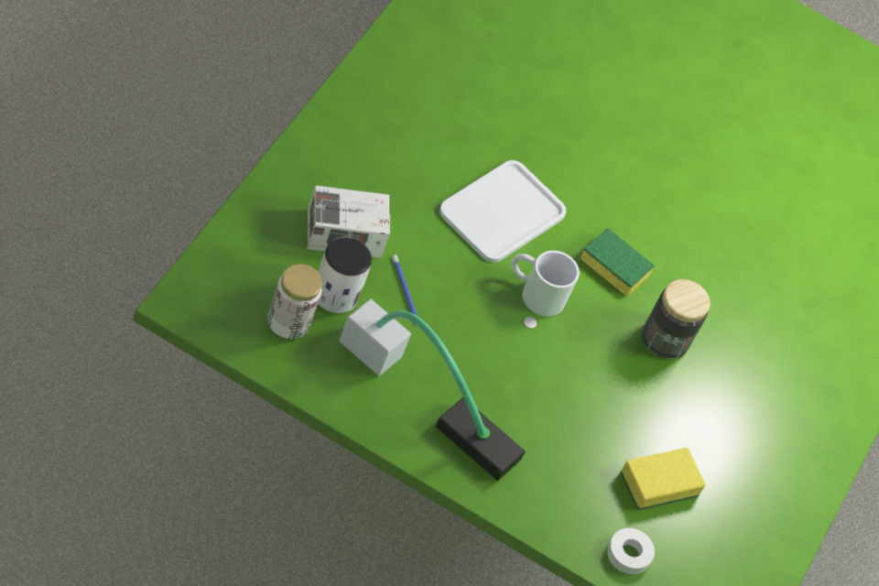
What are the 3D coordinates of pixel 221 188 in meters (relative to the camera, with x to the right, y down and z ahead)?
(-0.429, -0.206, 4.718)

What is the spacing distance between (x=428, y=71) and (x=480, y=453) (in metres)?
0.78

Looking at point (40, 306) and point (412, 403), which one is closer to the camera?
point (412, 403)

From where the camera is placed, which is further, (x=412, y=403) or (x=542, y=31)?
(x=542, y=31)

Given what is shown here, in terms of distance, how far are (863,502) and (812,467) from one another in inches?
34.71

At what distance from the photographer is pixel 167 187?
4688 millimetres

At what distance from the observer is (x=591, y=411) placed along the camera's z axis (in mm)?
3764

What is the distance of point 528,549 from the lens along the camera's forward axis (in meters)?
3.60

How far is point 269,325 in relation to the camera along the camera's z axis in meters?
3.71

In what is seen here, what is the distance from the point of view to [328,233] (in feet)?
12.42

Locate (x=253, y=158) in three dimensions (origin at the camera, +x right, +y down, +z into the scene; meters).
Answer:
(-0.371, -0.267, 4.780)

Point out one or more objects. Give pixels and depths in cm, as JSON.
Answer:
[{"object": "box", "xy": [348, 218], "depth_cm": 378.9}, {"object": "mug", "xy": [548, 281], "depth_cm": 389.0}]

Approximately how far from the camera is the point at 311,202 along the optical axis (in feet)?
12.56

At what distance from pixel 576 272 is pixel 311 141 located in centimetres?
49.6

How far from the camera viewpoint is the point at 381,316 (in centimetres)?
368.8

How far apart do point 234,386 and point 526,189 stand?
2.561 feet

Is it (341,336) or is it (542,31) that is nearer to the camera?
(341,336)

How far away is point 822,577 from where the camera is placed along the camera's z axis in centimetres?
452.0
